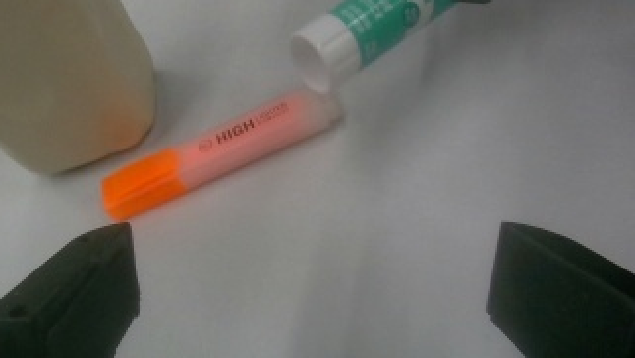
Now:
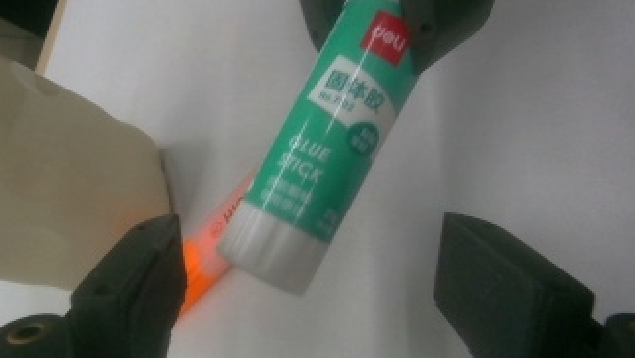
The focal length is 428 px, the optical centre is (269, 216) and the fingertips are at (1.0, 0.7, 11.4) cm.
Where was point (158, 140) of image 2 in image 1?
[155, 62]
